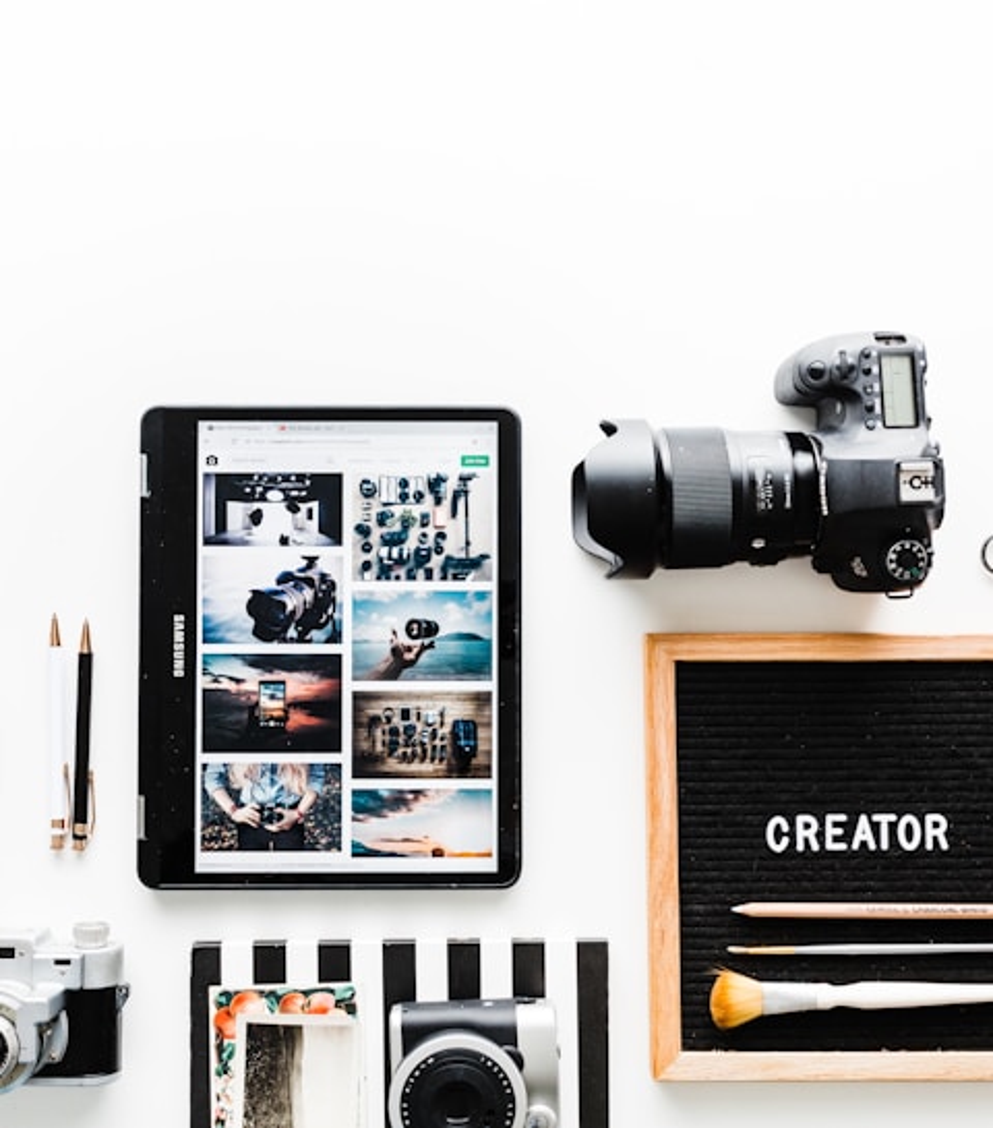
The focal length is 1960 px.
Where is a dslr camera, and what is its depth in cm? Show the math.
Pixel: (780, 479)
Opposite edges: (574, 520), (938, 450)
Span in pixels = √((938 - 574)² + (520 - 450)²) = 371 px
True span ≈ 20.6 cm
Depth = focal length × true span / span in pixels = 1960 × 20.6 / 371 = 108.8 cm
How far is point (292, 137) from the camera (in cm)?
116.1
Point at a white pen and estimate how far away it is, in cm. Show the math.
Pixel: (56, 737)
Opposite edges: (54, 615), (58, 849)
Span in pixels = √((58 - 54)² + (849 - 615)²) = 234 px
True span ≈ 13.5 cm
Depth = focal length × true span / span in pixels = 1960 × 13.5 / 234 = 113.1 cm
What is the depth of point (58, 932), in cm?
114.2
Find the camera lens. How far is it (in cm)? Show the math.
Pixel: (694, 497)
Opposite edges: (574, 501), (816, 493)
Span in pixels = √((816 - 574)² + (501 - 493)²) = 242 px
True span ≈ 13.4 cm
Depth = focal length × true span / span in pixels = 1960 × 13.4 / 242 = 108.5 cm
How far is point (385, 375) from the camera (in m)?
1.152
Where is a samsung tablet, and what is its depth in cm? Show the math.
Pixel: (329, 648)
Opposite edges: (325, 884), (334, 408)
Span in pixels = √((334 - 325)² + (884 - 408)²) = 476 px
True span ≈ 27.7 cm
Depth = focal length × true span / span in pixels = 1960 × 27.7 / 476 = 114.1 cm
